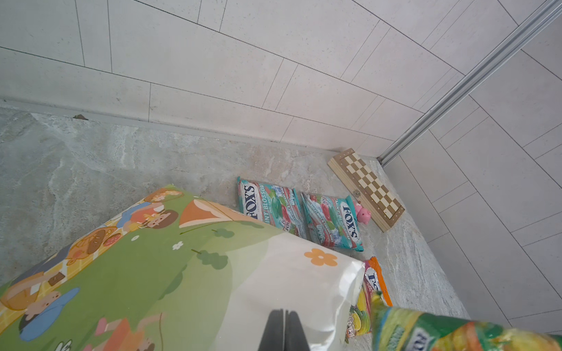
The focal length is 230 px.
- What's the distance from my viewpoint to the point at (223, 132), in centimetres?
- Roughly 57.5 centimetres from the viewpoint.
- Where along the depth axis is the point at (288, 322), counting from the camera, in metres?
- 0.077 metres from the camera.
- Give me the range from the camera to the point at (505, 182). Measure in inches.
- About 24.6 inches from the camera.
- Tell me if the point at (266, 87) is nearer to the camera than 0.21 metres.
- No
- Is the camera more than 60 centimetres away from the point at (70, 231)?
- No
